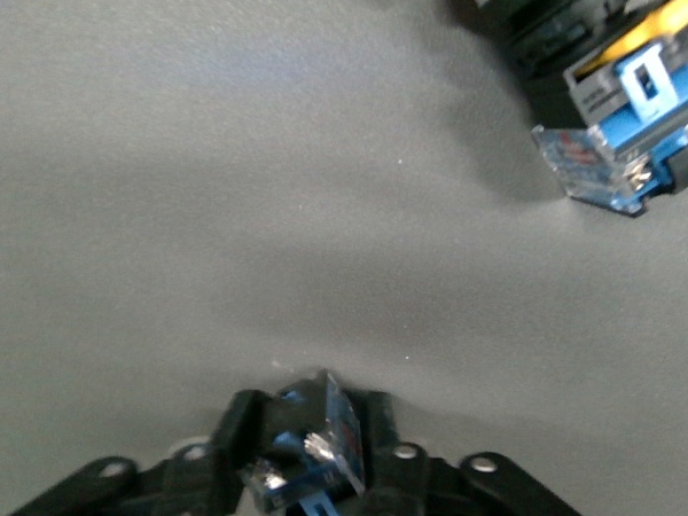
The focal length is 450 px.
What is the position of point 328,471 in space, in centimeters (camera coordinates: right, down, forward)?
(-0.4, 6.1, 12.4)

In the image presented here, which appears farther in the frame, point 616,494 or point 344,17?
point 616,494

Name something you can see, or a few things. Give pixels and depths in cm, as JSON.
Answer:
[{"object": "dark blue-bodied button", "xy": [311, 454], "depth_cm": 12.5}]

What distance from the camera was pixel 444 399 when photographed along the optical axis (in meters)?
0.153

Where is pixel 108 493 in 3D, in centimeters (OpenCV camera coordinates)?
(-5.4, 5.4, 10.0)

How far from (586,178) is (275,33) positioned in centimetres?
9.1

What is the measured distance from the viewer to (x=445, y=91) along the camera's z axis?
0.127 m

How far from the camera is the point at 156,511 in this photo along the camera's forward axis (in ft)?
0.283

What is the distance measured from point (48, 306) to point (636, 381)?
20.1 cm

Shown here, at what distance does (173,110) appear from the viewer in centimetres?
13.0

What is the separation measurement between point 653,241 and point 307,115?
0.112 m

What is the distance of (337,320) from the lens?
146 millimetres

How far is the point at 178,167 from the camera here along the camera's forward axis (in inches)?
5.30

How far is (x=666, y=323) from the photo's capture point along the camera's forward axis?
143mm

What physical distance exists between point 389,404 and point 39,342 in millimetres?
123

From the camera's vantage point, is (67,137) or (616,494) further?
(616,494)

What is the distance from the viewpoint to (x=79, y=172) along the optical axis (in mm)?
136
